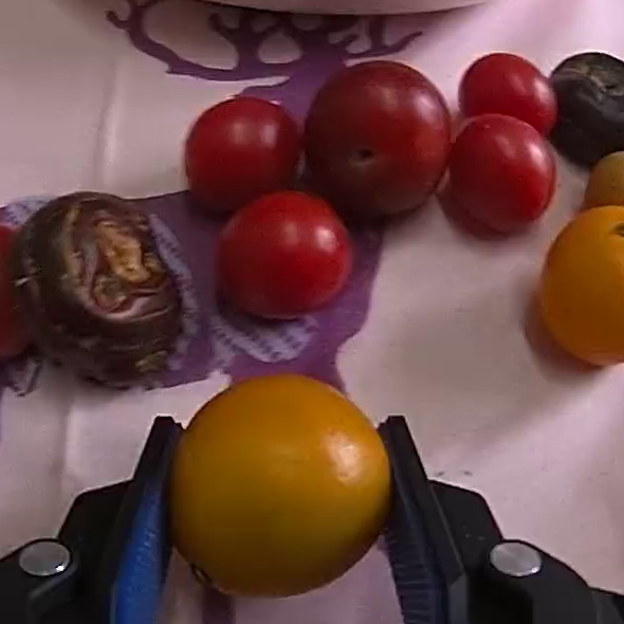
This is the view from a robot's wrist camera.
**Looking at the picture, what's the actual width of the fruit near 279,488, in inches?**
1.4

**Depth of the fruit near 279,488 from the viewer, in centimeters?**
9.3

